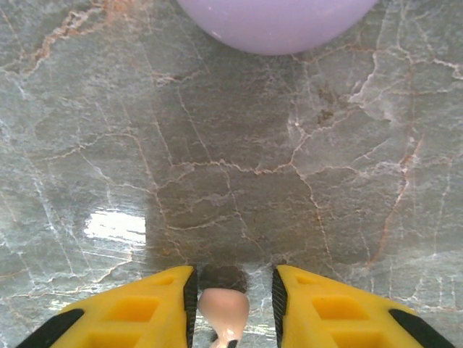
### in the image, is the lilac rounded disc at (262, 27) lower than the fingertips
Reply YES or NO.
NO

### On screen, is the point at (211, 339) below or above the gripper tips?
below

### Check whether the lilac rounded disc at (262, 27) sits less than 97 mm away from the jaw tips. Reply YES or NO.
YES

